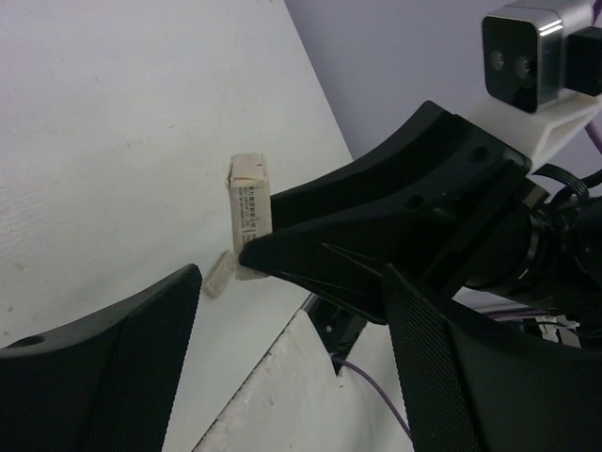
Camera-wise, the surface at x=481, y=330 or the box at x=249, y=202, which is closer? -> surface at x=481, y=330
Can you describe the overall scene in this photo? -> A black robotic gripper reaches in from the right and holds a small, pale box with printed markings above a whitish surface. Another small, pale object lies on the surface below it. Two dark fingers frame the bottom of the view, and cables and a plain greyish area are visible on the right.
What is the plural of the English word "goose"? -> The plural of "goose" is "geese".
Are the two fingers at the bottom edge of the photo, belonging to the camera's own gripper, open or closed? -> They are open, with a wide gap between them.
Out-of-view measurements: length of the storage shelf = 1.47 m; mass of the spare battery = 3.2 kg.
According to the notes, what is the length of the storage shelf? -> The storage shelf is 1.47 m long.
